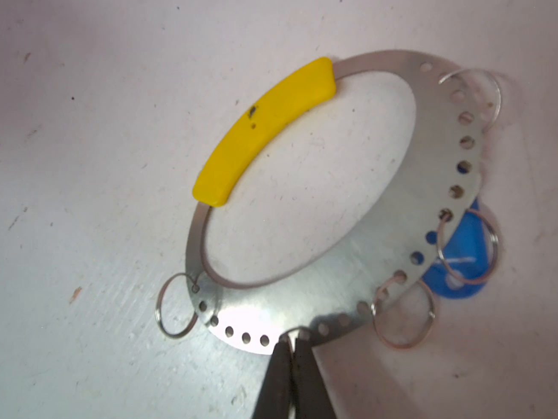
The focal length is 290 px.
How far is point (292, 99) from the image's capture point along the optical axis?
4.87 inches

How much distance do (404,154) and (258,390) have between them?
104mm

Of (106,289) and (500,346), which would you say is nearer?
(500,346)

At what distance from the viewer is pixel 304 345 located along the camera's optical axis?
0.296 ft

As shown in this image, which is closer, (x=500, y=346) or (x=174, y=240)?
(x=500, y=346)

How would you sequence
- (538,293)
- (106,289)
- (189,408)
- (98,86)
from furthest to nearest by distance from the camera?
1. (98,86)
2. (106,289)
3. (189,408)
4. (538,293)

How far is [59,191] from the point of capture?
170 mm

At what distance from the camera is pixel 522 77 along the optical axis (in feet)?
0.328

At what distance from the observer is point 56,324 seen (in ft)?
0.512

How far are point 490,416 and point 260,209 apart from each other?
0.103 metres

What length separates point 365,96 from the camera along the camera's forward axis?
11.8cm

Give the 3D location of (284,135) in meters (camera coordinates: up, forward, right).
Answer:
(0.031, 0.128, 0.003)

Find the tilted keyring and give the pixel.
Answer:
(378,325)

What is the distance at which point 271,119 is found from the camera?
0.126 m

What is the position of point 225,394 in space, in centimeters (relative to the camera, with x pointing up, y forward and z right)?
(-7.0, 12.1, -2.1)

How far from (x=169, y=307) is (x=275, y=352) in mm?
68

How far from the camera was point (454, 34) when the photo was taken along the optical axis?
0.360 ft

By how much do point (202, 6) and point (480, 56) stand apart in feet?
0.461
